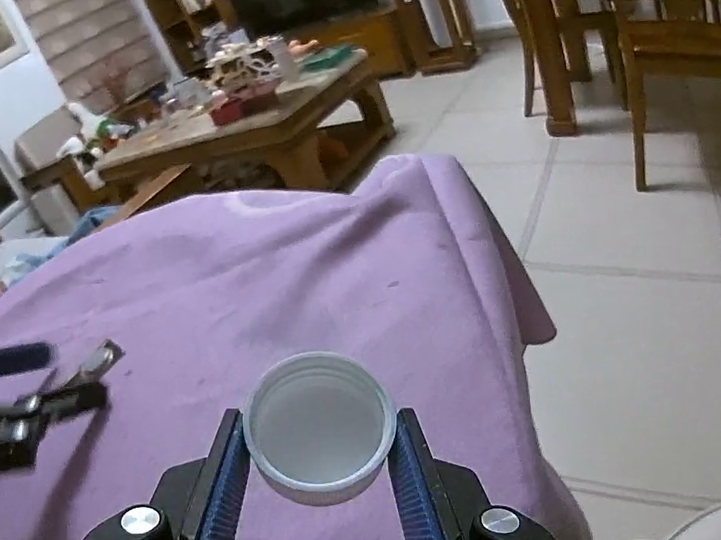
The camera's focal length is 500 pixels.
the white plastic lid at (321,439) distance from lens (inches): 4.7
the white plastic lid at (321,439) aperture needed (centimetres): 3.6
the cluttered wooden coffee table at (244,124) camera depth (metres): 1.850
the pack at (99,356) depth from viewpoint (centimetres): 29.4
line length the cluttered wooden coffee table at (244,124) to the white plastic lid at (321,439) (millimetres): 1910
